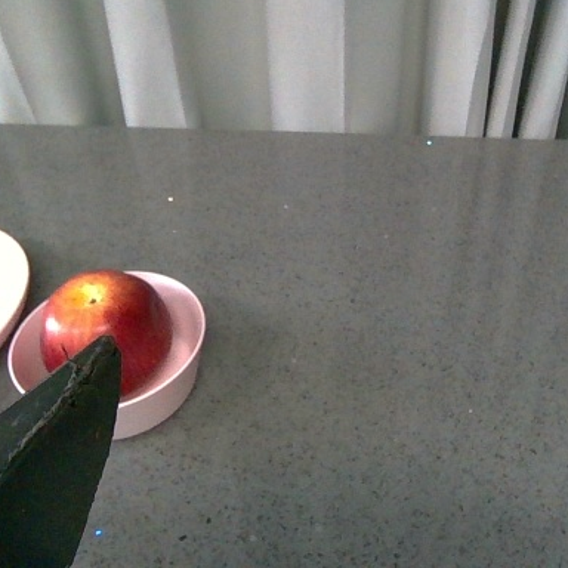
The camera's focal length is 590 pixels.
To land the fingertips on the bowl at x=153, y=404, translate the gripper 10.5 cm to the left, 19.9 cm down and 17.0 cm forward.
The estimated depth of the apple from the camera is 34.1 cm.
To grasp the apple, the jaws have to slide left.
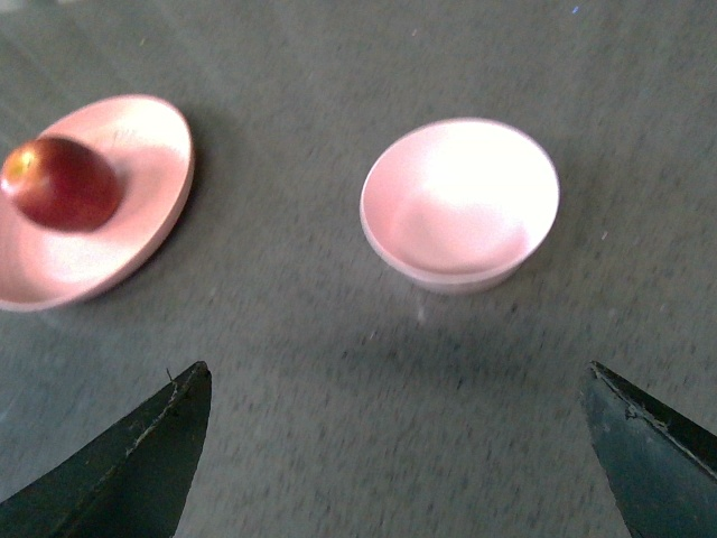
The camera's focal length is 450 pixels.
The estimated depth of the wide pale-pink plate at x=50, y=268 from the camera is 37.4 cm.
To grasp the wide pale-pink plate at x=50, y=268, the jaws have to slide left.
